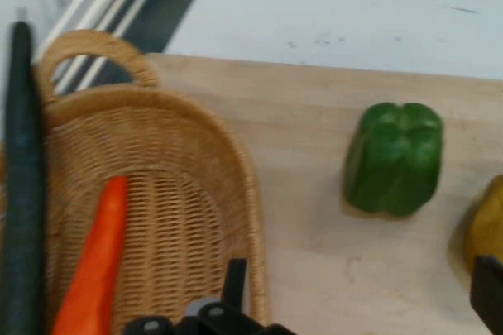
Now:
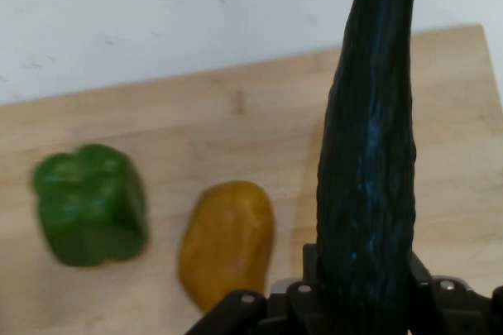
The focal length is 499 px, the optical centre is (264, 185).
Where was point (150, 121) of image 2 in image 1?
[437, 110]
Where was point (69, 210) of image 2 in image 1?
[399, 149]
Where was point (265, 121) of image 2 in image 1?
out of view
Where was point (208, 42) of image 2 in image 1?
[499, 60]
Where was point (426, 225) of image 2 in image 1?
out of view
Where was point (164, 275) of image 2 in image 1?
[425, 241]
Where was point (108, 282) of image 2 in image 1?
[372, 231]
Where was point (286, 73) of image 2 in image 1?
out of view
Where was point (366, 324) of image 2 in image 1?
out of view
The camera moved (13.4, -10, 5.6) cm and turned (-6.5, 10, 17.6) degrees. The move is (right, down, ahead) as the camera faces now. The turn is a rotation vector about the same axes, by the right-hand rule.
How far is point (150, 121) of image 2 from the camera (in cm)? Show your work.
Same point in image 1: (437, 110)
Lens distortion: small
With the camera's turn undone = (437, 110) rotated by (6.5, -10, -17.6) degrees = (310, 20)
Parallax in x = 310 - 150 = 160 px
Pixels from centre = 310 - 264 = 46 px
Depth = (focal length * move right - pixels from centre * move ahead) / parallax = (499 * 13.4 - 46 * 5.6) / 160 = (6686.6 - 257.6) / 160 = 6429 / 160 = 40.2 cm
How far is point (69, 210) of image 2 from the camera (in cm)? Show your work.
Same point in image 1: (399, 149)
Lens distortion: small
With the camera's turn undone = (399, 149) rotated by (6.5, -10, -17.6) degrees = (286, 68)
Parallax in x = 286 - 69 = 217 px
Pixels from centre = 286 - 264 = 22 px
Depth = (focal length * move right - pixels from centre * move ahead) / parallax = (499 * 13.4 - 22 * 5.6) / 217 = (6686.6 - 123.2) / 217 = 6563.4 / 217 = 30.2 cm
